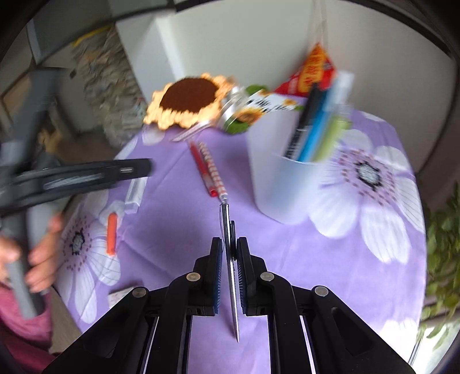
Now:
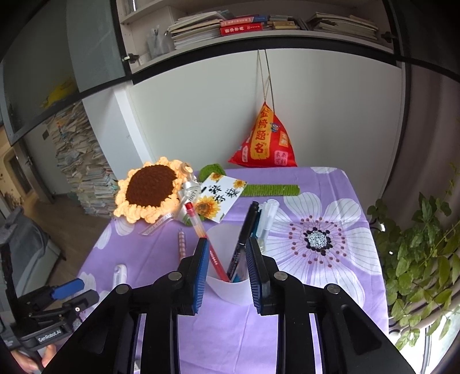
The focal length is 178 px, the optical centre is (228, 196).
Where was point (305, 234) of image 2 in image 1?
[356, 164]
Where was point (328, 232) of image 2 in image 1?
[378, 170]
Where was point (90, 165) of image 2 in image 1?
[120, 95]
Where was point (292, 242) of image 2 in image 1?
[343, 169]
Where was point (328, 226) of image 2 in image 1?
[379, 165]
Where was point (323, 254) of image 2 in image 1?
[374, 190]
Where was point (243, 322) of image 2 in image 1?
[283, 247]
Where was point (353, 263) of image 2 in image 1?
[401, 211]
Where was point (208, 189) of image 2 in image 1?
[255, 102]
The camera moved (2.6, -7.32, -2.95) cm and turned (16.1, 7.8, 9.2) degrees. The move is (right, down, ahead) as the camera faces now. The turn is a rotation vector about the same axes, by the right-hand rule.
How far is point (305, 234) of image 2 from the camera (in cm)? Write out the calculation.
Same point in image 1: (356, 164)
Lens distortion: too large to triangulate
Depth by eye ≈ 27.0 cm
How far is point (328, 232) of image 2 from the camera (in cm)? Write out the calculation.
Same point in image 1: (378, 170)
Lens distortion: too large to triangulate
Depth by eye ≈ 26.2 cm
